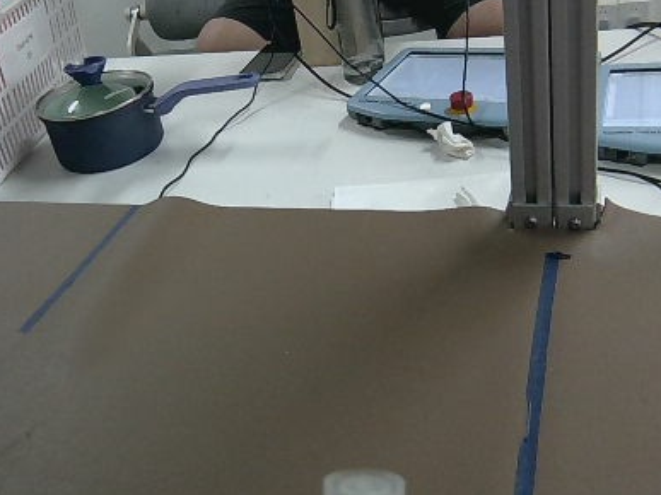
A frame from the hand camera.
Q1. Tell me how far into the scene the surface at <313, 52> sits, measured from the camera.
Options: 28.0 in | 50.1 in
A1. 50.1 in

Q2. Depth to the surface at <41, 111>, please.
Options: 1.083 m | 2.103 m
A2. 1.083 m

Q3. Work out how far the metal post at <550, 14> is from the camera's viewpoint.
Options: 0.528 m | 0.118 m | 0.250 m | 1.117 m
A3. 0.528 m

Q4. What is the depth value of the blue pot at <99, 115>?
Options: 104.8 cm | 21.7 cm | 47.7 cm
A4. 104.8 cm

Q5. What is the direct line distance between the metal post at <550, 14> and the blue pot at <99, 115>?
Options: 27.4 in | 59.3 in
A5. 27.4 in

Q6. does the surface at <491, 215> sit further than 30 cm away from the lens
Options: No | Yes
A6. Yes

